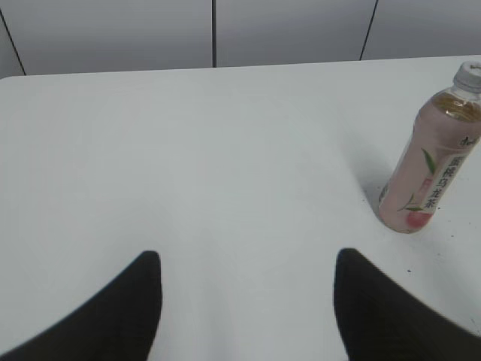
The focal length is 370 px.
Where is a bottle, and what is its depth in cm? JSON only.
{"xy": [429, 175], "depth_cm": 39.8}
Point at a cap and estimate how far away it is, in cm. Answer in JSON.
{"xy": [469, 76], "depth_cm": 34.1}
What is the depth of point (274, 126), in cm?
60.4
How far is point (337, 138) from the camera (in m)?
0.59
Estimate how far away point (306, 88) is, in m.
0.69
